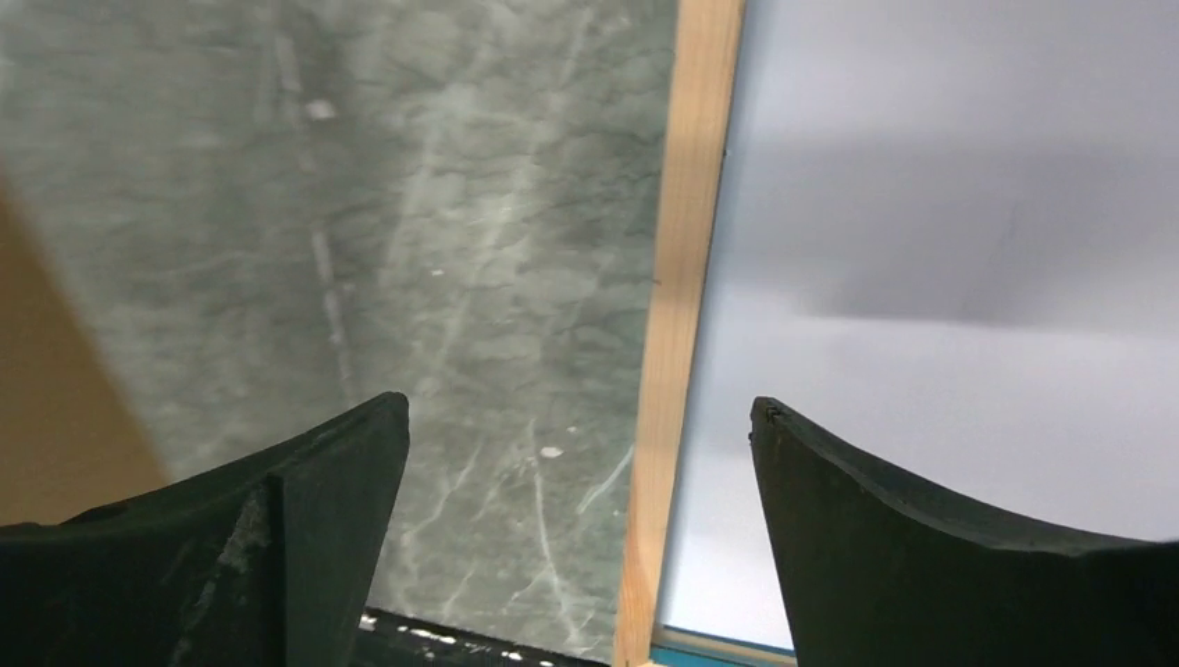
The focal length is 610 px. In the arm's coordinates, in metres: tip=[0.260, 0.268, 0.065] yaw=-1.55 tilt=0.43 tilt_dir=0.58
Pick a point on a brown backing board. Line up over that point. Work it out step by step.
Brown backing board: pixel (705, 104)
Going straight down, the gripper lands at: (624, 306)
Error right in the picture ≈ 0.021 m
Error up in the picture ≈ 0.065 m
Picture right, in the arm's axes = (cos(yaw), sin(yaw)) = (cos(-1.55), sin(-1.55)) = (0.021, -1.000)
Picture up, in the arm's axes = (-sin(yaw), cos(yaw)) = (1.000, 0.021)
Move = error right * picture right + error up * picture up = 0.021 * (0.021, -1.000) + 0.065 * (1.000, 0.021) = (0.065, -0.020) m
Target = tip + move = (0.260, 0.268) + (0.065, -0.020) = (0.325, 0.248) m
Distance to move = sqrt(0.065^2 + (-0.020)^2) = 0.068 m
Lined up before the move (within 0.02 m)? 0.068 >= 0.02, so no
